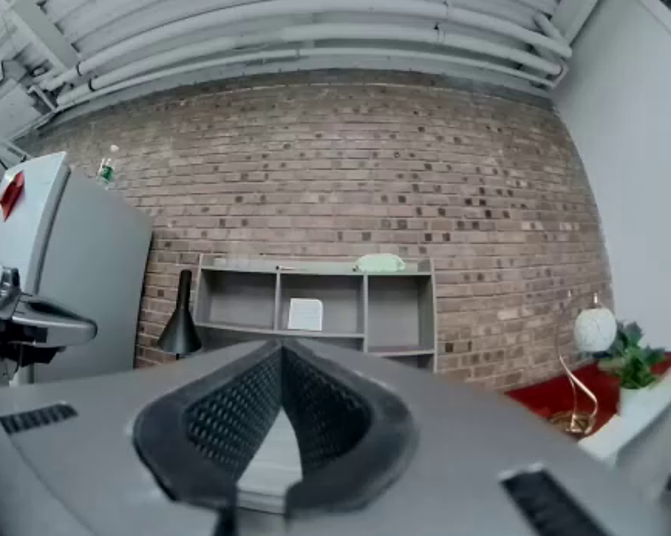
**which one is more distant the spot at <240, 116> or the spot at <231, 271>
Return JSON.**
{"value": "spot at <240, 116>"}

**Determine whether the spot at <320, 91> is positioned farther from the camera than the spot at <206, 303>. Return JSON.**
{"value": true}

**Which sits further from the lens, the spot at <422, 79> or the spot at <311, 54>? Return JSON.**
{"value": "spot at <422, 79>"}

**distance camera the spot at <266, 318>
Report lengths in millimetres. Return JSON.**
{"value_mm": 922}

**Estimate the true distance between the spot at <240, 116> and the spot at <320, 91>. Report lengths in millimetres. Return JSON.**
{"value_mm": 507}

